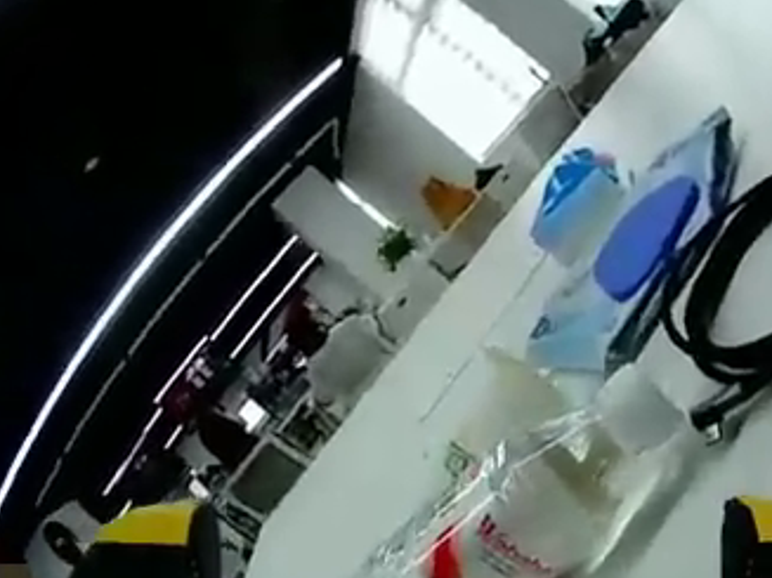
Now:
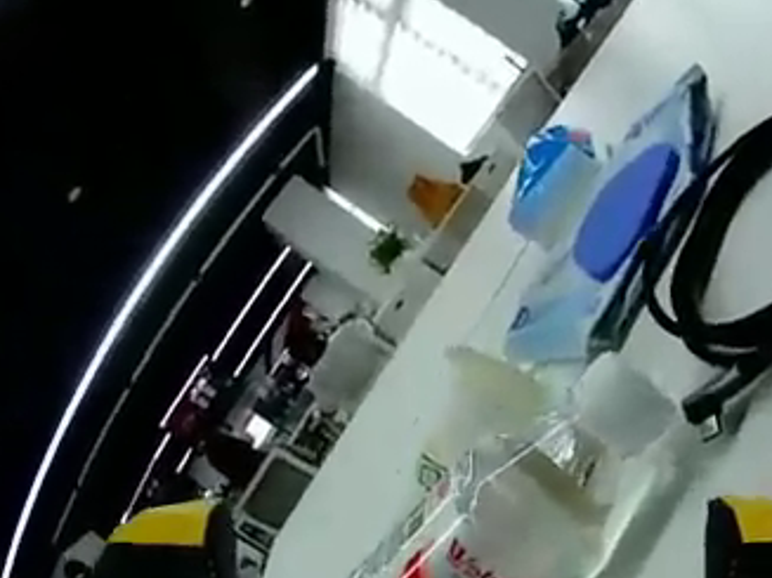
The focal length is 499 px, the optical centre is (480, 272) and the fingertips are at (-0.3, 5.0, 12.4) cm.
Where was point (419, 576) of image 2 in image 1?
[448, 547]
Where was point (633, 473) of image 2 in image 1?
[643, 470]
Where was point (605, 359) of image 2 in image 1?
[627, 369]
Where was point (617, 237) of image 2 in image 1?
[637, 260]
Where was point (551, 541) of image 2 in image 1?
[564, 526]
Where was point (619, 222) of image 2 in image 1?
[640, 247]
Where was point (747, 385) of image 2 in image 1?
[746, 400]
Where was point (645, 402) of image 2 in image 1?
[658, 409]
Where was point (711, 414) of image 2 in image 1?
[714, 422]
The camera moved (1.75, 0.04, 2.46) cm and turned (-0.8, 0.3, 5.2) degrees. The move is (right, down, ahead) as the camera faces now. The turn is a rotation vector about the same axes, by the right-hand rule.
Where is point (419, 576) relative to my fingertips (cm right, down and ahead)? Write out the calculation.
In image 1: (448, 547)
Lens distortion: too large to triangulate
Estimated depth ≈ 14.6 cm
Right of the camera ≈ -2.1 cm
Down from the camera ≈ 10.3 cm
Offset = (right, down, depth) − fingertips = (-2.1, 10.3, 14.6) − (-0.3, 5.0, 12.4) = (-1.8, 5.3, 2.2) cm
Between the fingers? no
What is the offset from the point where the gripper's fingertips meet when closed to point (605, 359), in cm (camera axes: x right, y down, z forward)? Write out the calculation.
In image 1: (627, 369)
Lens distortion: too large to triangulate
Estimated depth ≈ 15.8 cm
Right of the camera = (x − centre x) × depth ÷ focal length = (605 − 480) × 15.8 ÷ 499 = 4.0 cm
Down from the camera = (y − centre y) × depth ÷ focal length = (359 − 272) × 15.8 ÷ 499 = 2.8 cm
Offset = (right, down, depth) − fingertips = (4.0, 2.8, 15.8) − (-0.3, 5.0, 12.4) = (4.3, -2.2, 3.4) cm
Between the fingers? no
